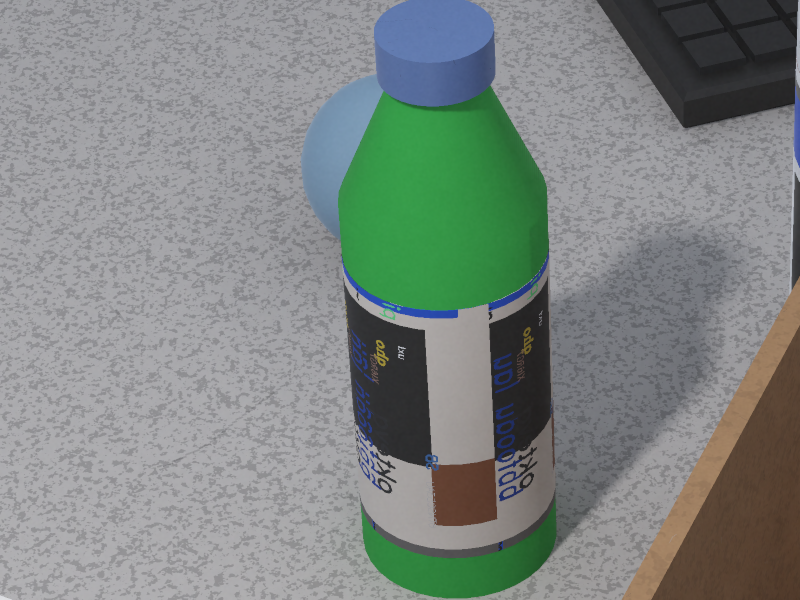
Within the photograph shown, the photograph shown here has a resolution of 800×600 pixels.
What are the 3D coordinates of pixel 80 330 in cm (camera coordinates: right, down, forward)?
(-9.7, 0.9, 101.5)

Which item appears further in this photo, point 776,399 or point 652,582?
point 776,399

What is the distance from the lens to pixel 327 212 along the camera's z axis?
3.323ft

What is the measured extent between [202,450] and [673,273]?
6.29 inches

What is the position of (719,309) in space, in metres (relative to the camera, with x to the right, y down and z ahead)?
(0.096, 0.003, 1.008)

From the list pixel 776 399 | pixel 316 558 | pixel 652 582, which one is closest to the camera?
pixel 652 582

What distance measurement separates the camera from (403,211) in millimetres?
840

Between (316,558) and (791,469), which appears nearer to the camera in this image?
(791,469)

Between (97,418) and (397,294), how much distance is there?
0.161 metres

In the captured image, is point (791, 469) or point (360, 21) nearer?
point (791, 469)

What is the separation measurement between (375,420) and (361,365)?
0.016 meters

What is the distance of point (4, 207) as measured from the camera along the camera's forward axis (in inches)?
42.02

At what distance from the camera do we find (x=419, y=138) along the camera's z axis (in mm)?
834

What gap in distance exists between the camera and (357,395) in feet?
2.923

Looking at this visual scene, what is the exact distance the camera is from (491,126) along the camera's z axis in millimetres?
839

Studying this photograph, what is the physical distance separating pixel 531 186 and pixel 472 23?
0.047m

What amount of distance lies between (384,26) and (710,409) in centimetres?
19.5

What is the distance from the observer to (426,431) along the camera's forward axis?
87.8cm

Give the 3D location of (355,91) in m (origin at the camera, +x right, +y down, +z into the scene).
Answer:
(-0.013, -0.063, 1.012)

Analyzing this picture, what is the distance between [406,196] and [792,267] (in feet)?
0.548

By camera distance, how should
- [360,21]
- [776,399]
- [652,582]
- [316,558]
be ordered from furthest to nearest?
[360,21]
[316,558]
[776,399]
[652,582]

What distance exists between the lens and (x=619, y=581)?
91.6cm

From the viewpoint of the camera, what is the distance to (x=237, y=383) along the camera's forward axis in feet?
3.252
